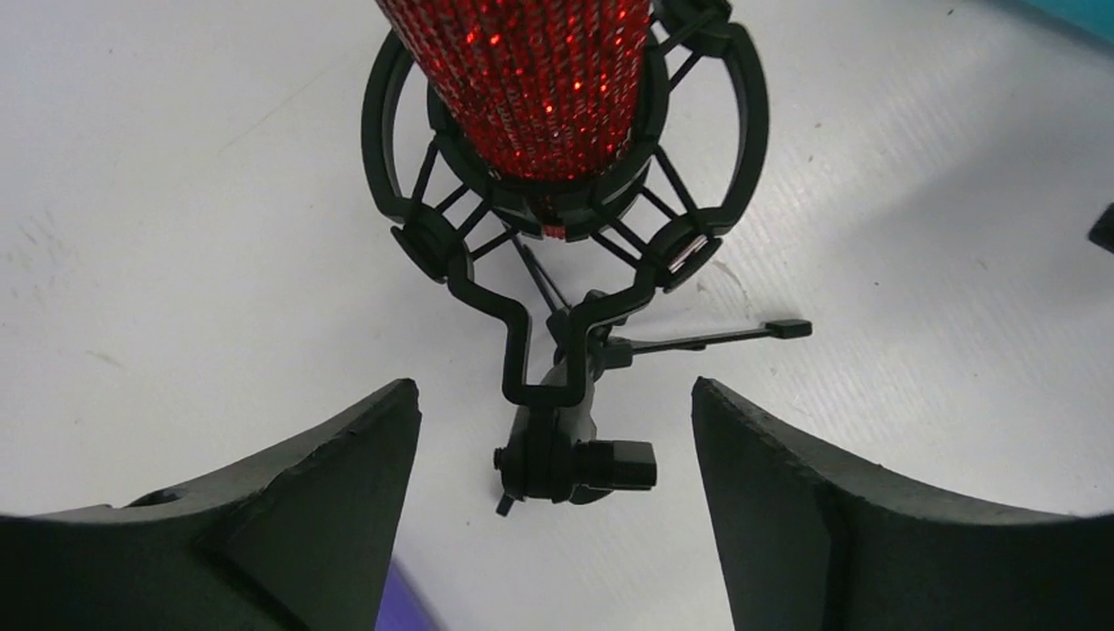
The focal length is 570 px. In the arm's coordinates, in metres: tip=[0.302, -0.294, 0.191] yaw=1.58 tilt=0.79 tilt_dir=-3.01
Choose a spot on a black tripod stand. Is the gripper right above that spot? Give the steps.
Black tripod stand: at (558, 466)
Where the gripper would land: (558, 392)
Gap right in the picture ≈ 0.004 m
Gap up in the picture ≈ -0.010 m
Picture right, in the arm's axes = (cos(yaw), sin(yaw)) = (cos(1.58), sin(1.58)) = (-0.009, 1.000)
Picture up, in the arm's axes = (-sin(yaw), cos(yaw)) = (-1.000, -0.009)
Move = gap right * picture right + gap up * picture up = 0.004 * (-0.009, 1.000) + (-0.010) * (-1.000, -0.009) = (0.010, 0.004) m
Goal = tip + move = (0.302, -0.294) + (0.010, 0.004) = (0.312, -0.290) m
Distance to move = sqrt(0.010^2 + 0.004^2) = 0.011 m
Lined up (within 0.02 m)? 0.011 < 0.02, so yes
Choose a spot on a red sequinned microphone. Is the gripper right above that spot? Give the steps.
Red sequinned microphone: at (551, 79)
Where the gripper would land: (558, 392)
Gap right in the picture ≈ 0.007 m
Gap up in the picture ≈ 0.060 m
Picture right, in the arm's axes = (cos(yaw), sin(yaw)) = (cos(1.58), sin(1.58)) = (-0.009, 1.000)
Picture up, in the arm's axes = (-sin(yaw), cos(yaw)) = (-1.000, -0.009)
Move = gap right * picture right + gap up * picture up = 0.007 * (-0.009, 1.000) + 0.060 * (-1.000, -0.009) = (-0.060, 0.006) m
Goal = tip + move = (0.302, -0.294) + (-0.060, 0.006) = (0.242, -0.288) m
Distance to move = sqrt((-0.060)^2 + 0.006^2) = 0.060 m
Lined up (within 0.02 m)? 0.060 >= 0.02, so no
